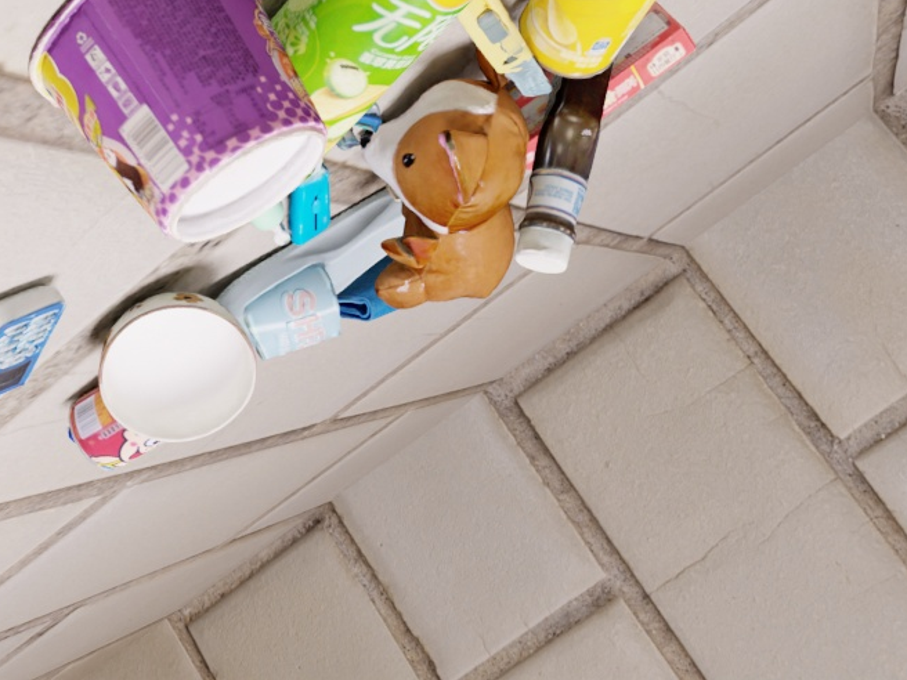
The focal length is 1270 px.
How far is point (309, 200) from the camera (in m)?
0.868
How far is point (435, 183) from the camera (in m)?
0.824
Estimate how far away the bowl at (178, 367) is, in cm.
92.9
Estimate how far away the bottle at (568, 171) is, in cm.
87.2
